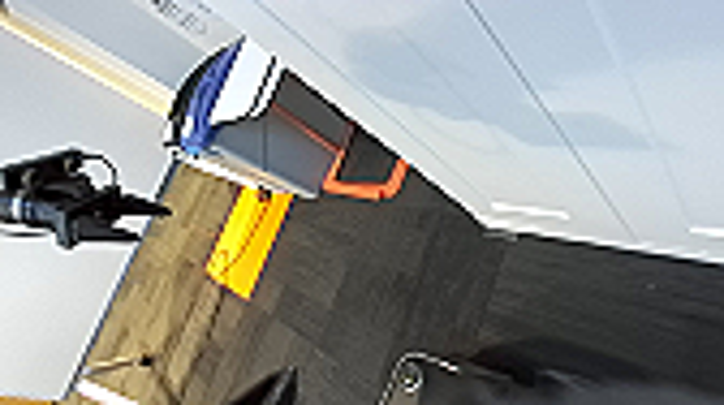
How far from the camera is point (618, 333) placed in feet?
2.880

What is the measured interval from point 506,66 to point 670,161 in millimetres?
289

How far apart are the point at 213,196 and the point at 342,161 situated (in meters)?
1.360

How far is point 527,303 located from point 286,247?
47.21 inches

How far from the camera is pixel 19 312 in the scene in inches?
66.27

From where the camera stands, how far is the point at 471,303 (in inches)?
45.08

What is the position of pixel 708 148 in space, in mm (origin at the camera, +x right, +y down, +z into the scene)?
(457, -73, 477)

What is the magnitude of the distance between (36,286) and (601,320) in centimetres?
220.9

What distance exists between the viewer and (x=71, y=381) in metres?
1.817

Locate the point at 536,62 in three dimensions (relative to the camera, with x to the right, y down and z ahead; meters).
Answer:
(0.222, -0.173, 0.451)

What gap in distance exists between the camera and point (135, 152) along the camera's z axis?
209.9 centimetres

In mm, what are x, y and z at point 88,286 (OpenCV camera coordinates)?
(-1295, 397, 1837)

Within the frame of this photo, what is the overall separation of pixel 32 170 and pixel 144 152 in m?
1.818

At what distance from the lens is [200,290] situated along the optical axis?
2.339 meters

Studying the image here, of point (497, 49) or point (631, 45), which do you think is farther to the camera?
point (497, 49)

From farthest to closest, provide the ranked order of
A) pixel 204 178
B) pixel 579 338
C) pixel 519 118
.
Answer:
pixel 204 178
pixel 579 338
pixel 519 118

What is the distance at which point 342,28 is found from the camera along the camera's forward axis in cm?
53.2

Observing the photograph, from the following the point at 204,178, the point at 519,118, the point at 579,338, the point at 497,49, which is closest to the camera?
the point at 497,49

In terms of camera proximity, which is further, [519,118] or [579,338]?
[579,338]

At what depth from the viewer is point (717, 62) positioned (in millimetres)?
358

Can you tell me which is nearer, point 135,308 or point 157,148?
point 157,148

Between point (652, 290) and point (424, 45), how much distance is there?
2.685 ft

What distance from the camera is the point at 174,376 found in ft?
6.932
